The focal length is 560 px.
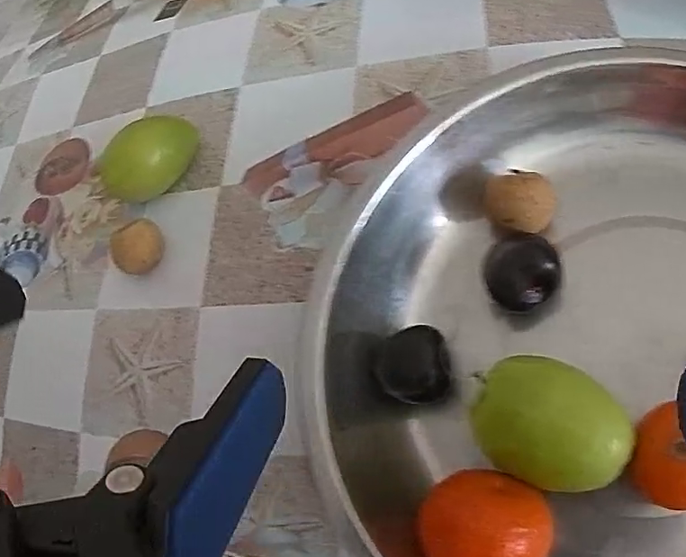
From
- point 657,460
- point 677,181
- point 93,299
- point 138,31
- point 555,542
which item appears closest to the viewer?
point 657,460

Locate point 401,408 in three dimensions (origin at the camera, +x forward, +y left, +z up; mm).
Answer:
(192, -19, -46)

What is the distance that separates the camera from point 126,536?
0.227ft

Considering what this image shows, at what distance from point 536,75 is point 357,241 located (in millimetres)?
94

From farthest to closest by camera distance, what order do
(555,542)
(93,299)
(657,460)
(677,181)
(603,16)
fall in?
(93,299)
(603,16)
(677,181)
(555,542)
(657,460)

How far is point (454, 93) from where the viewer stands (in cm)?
24.0

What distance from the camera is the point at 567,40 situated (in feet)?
0.760

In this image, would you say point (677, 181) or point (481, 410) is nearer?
point (481, 410)

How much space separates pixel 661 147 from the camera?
194 mm

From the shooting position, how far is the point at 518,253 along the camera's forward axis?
18.1cm

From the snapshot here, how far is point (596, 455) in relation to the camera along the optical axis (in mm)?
139

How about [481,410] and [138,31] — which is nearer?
[481,410]

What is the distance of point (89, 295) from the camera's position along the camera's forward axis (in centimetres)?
26.8

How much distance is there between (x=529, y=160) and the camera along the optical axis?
0.208m

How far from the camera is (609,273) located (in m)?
0.189

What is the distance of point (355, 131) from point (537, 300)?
4.70 inches

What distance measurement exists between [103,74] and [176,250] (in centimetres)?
17.0

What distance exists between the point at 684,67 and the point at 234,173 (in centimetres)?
20.9

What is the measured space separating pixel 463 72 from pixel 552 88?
5.9 centimetres

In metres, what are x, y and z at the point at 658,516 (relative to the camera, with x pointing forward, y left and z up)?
(0.151, -0.099, -0.084)

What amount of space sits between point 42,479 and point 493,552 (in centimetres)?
21.9

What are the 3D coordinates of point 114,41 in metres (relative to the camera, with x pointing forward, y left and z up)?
(0.351, 0.174, 0.161)
